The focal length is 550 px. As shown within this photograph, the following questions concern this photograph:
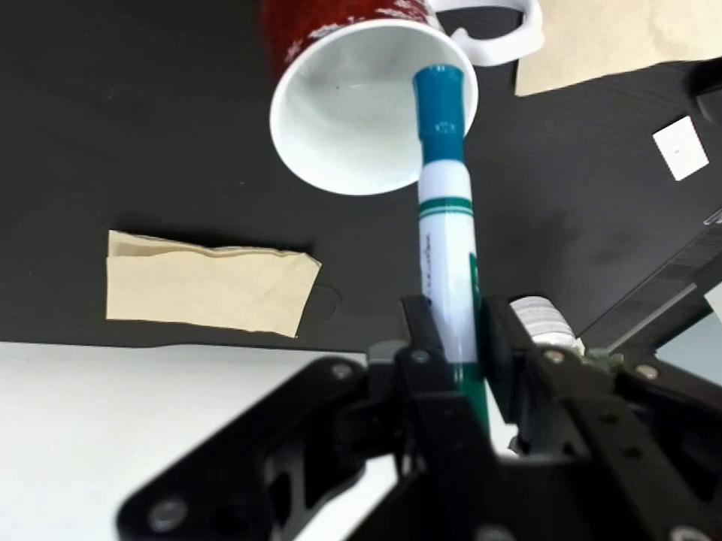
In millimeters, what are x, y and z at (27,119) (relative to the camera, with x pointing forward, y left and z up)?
(322, 196, 89)

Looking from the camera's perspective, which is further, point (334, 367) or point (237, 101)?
point (237, 101)

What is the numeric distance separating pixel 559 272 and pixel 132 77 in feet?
1.38

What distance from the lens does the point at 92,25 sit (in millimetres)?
287

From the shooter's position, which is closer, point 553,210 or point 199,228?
point 199,228

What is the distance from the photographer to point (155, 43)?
0.30 meters

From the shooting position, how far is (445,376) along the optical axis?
0.388ft

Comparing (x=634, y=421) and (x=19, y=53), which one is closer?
(x=634, y=421)

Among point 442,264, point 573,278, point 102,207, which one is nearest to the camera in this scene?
point 442,264

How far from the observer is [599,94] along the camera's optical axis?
384mm

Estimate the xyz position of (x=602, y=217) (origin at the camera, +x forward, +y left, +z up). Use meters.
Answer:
(0.493, -0.213, 0.047)

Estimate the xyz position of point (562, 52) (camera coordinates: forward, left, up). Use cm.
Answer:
(35.0, -12.6, 13.7)

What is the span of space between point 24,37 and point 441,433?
30.8 cm

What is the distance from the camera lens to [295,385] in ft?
0.38

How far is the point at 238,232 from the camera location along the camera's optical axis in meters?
0.43

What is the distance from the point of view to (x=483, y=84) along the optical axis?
36.0 cm

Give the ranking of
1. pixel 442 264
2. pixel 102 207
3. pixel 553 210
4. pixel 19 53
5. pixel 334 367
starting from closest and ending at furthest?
pixel 334 367 < pixel 442 264 < pixel 19 53 < pixel 102 207 < pixel 553 210

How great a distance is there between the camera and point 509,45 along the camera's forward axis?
0.25 metres

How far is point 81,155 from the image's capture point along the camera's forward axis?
34.8 centimetres

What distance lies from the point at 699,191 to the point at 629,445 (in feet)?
1.57

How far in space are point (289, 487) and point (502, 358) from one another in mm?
64

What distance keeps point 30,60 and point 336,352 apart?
1.314ft

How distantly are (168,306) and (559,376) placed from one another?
0.42m
